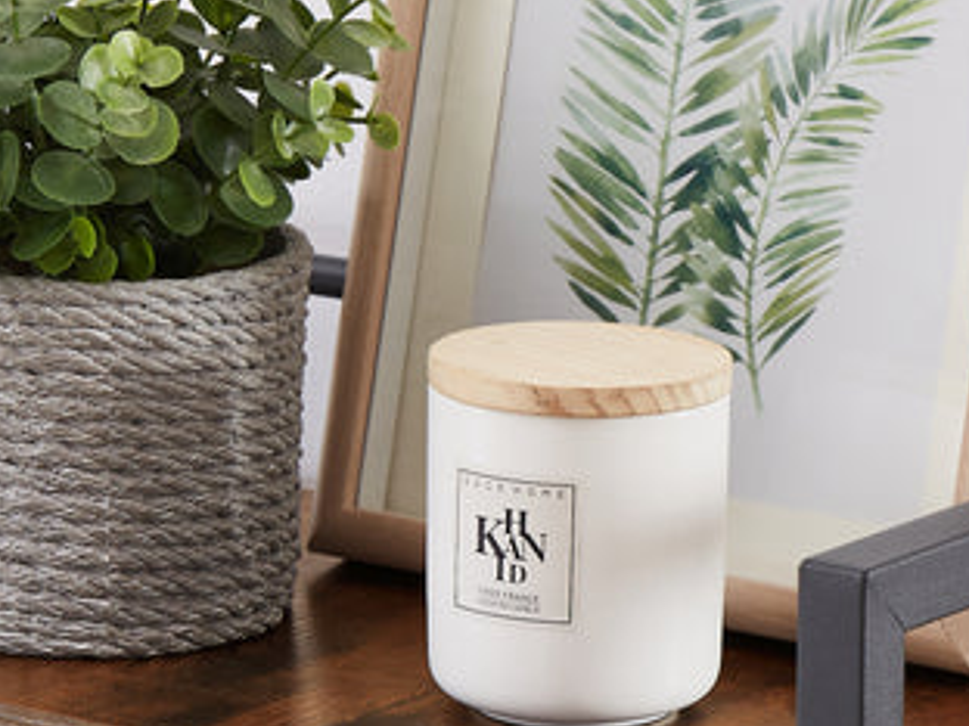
How far away does the point at (846, 361) sit from the point where this was shot?
[1] 0.7 m [2] 0.3 m [3] 1.6 m
3
Camera distance of the white candle at (576, 519)?
[1] 1.5 m [2] 0.9 m
1
Work out how far the wooden candle lid at (579, 367) is from the camera's viewpoint.
[1] 1.5 m [2] 0.6 m [3] 0.9 m
1
